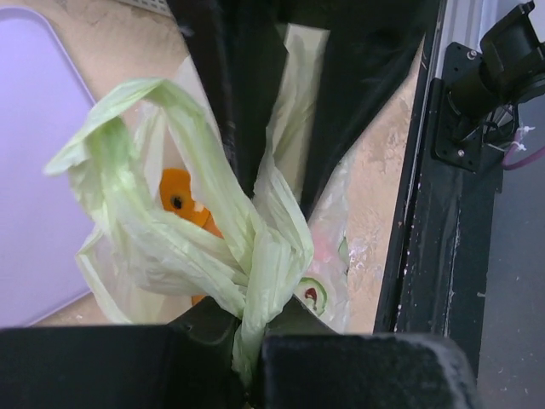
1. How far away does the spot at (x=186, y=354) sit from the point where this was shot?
It's about 4.1 centimetres away.
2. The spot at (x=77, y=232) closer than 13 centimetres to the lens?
no
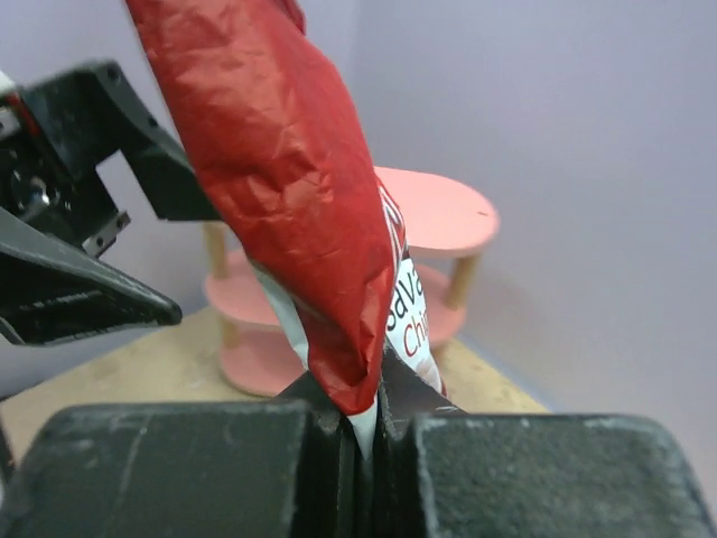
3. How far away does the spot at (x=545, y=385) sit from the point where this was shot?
It's about 78.4 centimetres away.
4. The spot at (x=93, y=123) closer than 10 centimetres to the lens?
no
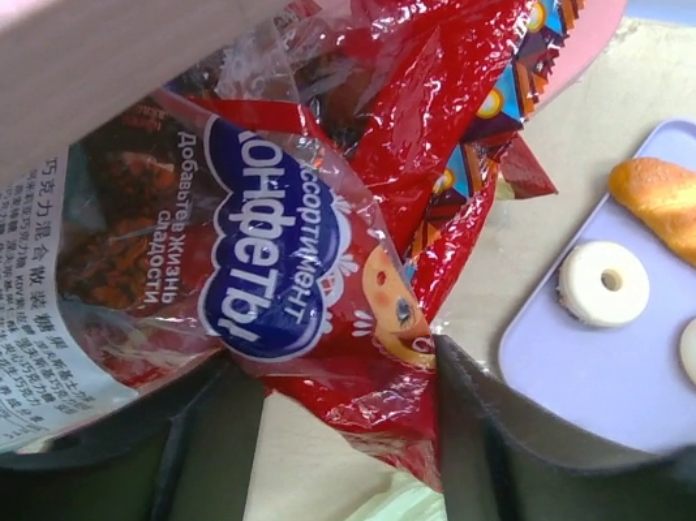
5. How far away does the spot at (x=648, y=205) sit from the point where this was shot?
It's about 39.7 centimetres away.
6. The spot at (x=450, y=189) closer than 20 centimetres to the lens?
yes
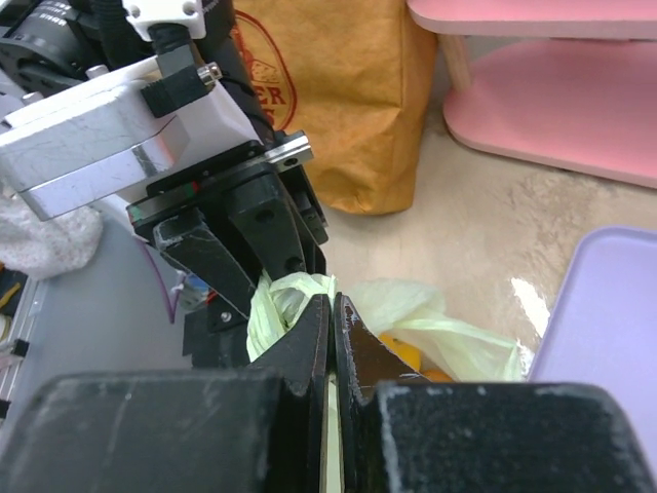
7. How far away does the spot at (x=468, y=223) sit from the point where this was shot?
It's about 47.4 centimetres away.
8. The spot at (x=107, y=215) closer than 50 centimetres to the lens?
no
